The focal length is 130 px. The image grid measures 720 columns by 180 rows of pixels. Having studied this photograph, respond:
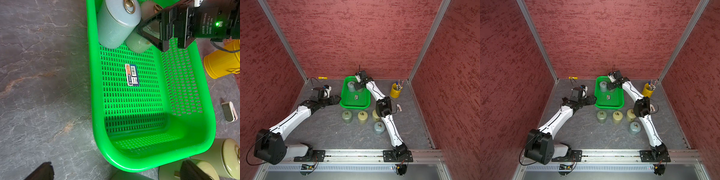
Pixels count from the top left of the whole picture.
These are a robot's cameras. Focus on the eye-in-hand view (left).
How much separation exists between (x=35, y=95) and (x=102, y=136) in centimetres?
14.7

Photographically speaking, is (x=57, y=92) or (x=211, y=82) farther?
(x=211, y=82)

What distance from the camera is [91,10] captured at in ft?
0.682

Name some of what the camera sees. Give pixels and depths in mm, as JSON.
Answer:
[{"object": "green basket", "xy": [92, 77], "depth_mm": 178}, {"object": "greenish canister", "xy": [137, 43], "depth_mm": 329}]

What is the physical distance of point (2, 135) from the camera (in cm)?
19.3

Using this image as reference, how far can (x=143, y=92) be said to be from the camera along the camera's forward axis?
33.7cm

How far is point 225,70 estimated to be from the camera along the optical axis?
1.546ft

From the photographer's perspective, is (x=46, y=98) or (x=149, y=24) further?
(x=149, y=24)

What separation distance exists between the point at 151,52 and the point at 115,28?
16.7 cm

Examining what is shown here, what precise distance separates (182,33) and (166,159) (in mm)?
193

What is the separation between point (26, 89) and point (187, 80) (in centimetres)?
33.8

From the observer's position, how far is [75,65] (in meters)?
0.275

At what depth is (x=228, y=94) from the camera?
54.6 centimetres

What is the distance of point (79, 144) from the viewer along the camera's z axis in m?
0.240

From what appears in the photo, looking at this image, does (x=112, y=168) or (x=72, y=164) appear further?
(x=112, y=168)

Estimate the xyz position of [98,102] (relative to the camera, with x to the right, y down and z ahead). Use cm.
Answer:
(-2.8, 1.5, 17.3)

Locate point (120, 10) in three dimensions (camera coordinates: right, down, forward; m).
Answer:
(0.001, -0.134, 0.244)

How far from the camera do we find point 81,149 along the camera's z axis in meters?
0.239
